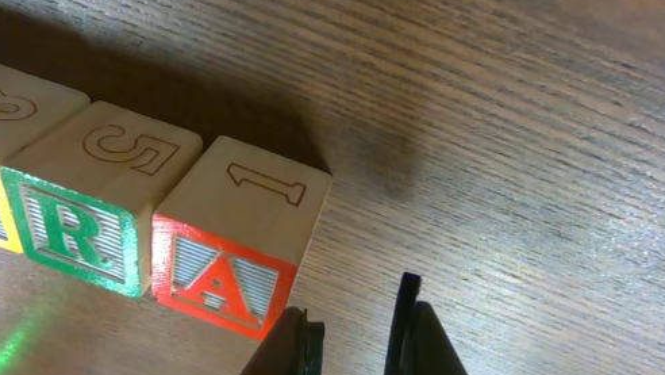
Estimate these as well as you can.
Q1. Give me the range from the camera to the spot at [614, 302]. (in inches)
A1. 4.4

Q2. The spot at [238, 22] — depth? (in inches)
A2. 3.5

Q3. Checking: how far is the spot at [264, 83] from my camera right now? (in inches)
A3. 3.8

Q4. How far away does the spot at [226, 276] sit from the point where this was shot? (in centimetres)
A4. 9.1

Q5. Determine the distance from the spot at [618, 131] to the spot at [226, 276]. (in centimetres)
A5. 8.3

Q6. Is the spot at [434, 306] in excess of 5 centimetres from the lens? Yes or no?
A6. Yes

